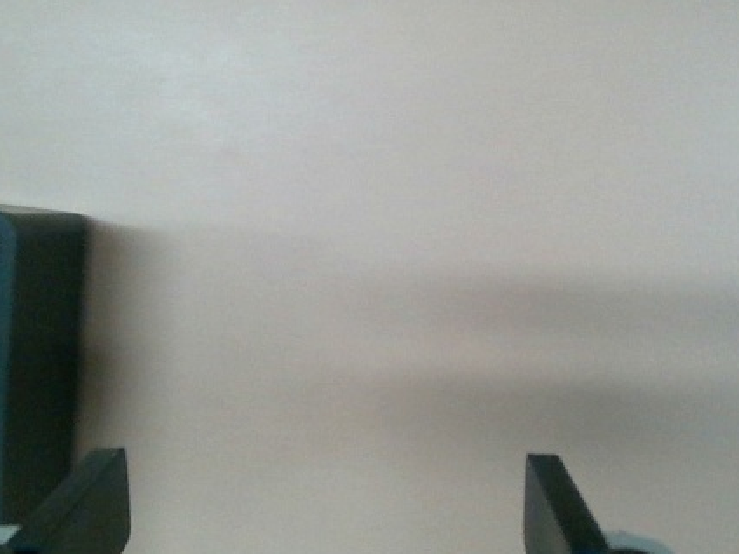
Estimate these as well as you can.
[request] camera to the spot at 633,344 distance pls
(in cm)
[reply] around 42.1cm
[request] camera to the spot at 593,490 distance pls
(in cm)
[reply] around 43.7cm
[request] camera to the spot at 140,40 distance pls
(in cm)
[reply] around 41.7cm
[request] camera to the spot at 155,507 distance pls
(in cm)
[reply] around 46.2cm
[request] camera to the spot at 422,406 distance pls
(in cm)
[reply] around 43.8cm
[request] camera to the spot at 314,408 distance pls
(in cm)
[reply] around 44.3cm
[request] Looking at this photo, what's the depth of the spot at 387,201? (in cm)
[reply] around 42.0cm
